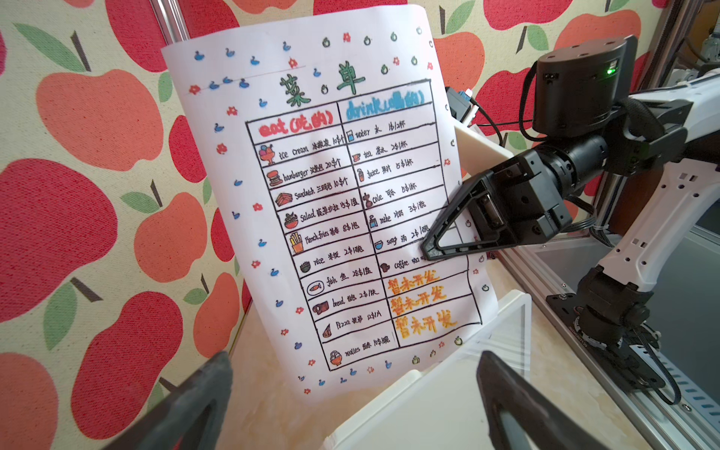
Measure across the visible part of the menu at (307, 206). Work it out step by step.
Real size ≈ 18.0 cm
Endpoints: (226, 228), (459, 166)
Size in pixels = √((459 - 226)² + (228 - 166)²) = 241 px
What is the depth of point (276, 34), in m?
0.159
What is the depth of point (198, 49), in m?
0.151
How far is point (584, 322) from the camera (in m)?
0.491
